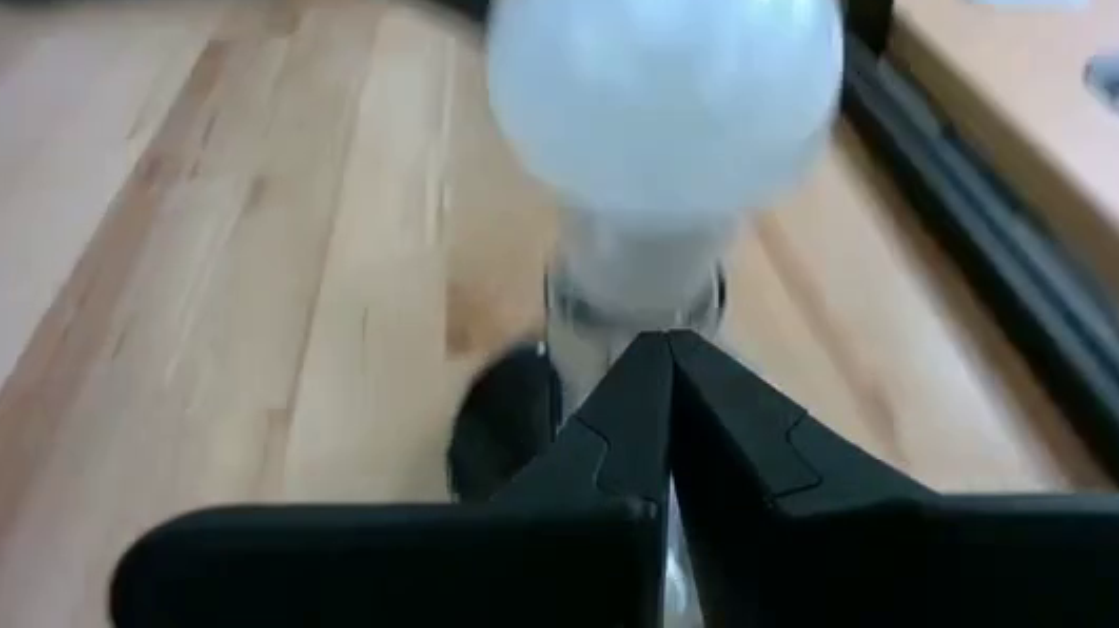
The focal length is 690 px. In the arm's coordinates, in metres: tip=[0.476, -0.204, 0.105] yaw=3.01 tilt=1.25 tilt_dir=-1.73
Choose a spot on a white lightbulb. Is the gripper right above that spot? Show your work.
White lightbulb: pixel (669, 30)
Where the gripper would land: (636, 618)
Offset right in the picture ≈ -0.006 m (as if seen from straight overhead; perspective puts the point's pixel right of the landing spot)
Offset up in the picture ≈ 0.017 m
Picture right, in the arm's axes = (cos(yaw), sin(yaw)) = (cos(3.01), sin(3.01)) = (-0.991, 0.131)
Picture up, in the arm's axes = (-sin(yaw), cos(yaw)) = (-0.131, -0.991)
Move = offset right × picture right + offset up × picture up = -0.006 × (-0.991, 0.131) + 0.017 × (-0.131, -0.991) = (0.004, -0.018) m
Goal = tip + move = (0.476, -0.204) + (0.004, -0.018) = (0.480, -0.222) m
Length of the move = √(0.004² + (-0.018)²) = 0.018 m
Lined up (within 0.02 m)? 0.018 < 0.02, so yes
